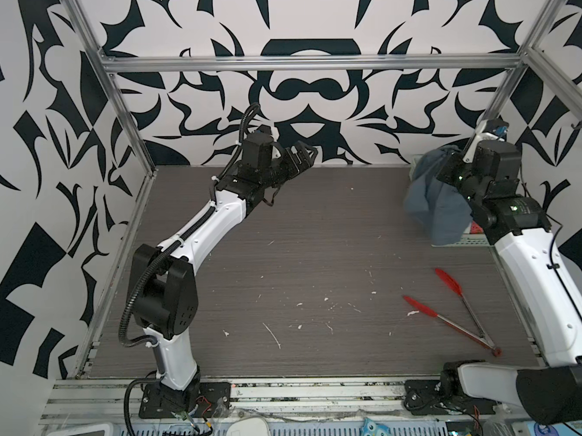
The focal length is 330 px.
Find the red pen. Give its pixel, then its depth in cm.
(451, 282), 92.7 cm
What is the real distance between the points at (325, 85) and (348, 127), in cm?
18.9
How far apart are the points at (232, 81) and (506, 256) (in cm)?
85.6
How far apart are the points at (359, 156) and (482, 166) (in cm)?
72.7
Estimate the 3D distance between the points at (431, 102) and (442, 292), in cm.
60.2
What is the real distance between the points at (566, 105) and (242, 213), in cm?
79.7
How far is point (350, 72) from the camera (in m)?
1.004
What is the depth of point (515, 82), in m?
0.987
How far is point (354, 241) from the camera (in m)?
1.029
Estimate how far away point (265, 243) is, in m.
1.024
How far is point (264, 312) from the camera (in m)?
0.891
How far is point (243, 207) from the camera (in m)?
0.620
